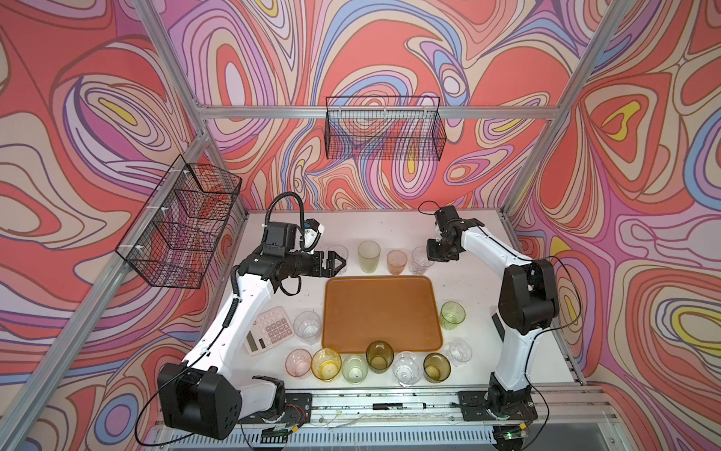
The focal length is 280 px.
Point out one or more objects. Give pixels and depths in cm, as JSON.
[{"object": "frosted pink tumbler", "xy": [396, 259], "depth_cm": 101.8}, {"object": "frosted pale green tumbler", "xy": [370, 250], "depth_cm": 96.6}, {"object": "small clear glass", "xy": [460, 352], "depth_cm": 83.4}, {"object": "yellow glass front", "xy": [326, 363], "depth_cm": 82.4}, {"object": "clear glass left of tray", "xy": [307, 326], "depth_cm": 89.6}, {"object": "pink white calculator", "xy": [273, 327], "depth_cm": 88.1}]
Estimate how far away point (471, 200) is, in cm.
124.6
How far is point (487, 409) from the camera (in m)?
0.747
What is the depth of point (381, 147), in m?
1.043
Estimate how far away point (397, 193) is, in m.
1.213
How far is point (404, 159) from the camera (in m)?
1.092
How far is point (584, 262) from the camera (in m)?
0.831
